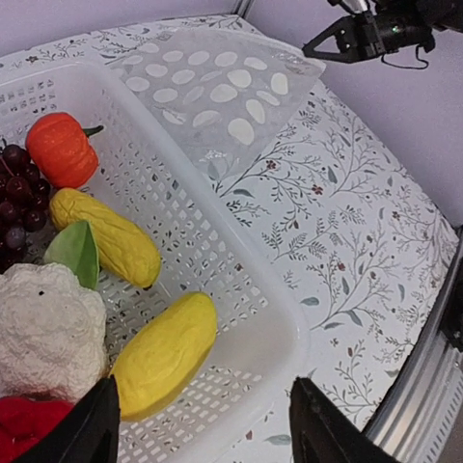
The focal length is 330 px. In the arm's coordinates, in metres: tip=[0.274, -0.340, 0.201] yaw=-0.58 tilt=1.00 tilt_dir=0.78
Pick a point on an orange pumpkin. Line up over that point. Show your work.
Orange pumpkin: at (59, 149)
Going straight down, the gripper lands at: (145, 395)
Offset right in the picture ≈ -0.094 m
Offset up in the picture ≈ 0.189 m
Picture right, in the arm's axes = (cos(yaw), sin(yaw)) = (cos(-0.58), sin(-0.58)) = (0.836, -0.548)
Picture up, in the arm's axes = (-sin(yaw), cos(yaw)) = (0.548, 0.836)
Move = offset right × picture right + offset up × picture up = -0.094 × (0.836, -0.548) + 0.189 × (0.548, 0.836) = (0.025, 0.210) m
New position = tip + move = (0.274, -0.340) + (0.025, 0.210) = (0.299, -0.130) m
Distance to move = √(0.025² + 0.210²) = 0.211 m
Lined up before the move (within 0.02 m)? 0.211 ≥ 0.02, so no
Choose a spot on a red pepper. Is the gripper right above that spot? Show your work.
Red pepper: at (16, 422)
Going straight down, the gripper lands at: (145, 395)
Offset right in the picture ≈ -0.081 m
Offset up in the picture ≈ -0.027 m
Picture right, in the arm's axes = (cos(yaw), sin(yaw)) = (cos(-0.58), sin(-0.58)) = (0.836, -0.548)
Picture up, in the arm's axes = (-sin(yaw), cos(yaw)) = (0.548, 0.836)
Move = offset right × picture right + offset up × picture up = -0.081 × (0.836, -0.548) + (-0.027) × (0.548, 0.836) = (-0.083, 0.022) m
New position = tip + move = (0.274, -0.340) + (-0.083, 0.022) = (0.191, -0.318) m
Distance to move = √((-0.083)² + 0.022²) = 0.086 m
Lined up (within 0.02 m)? 0.086 ≥ 0.02, so no
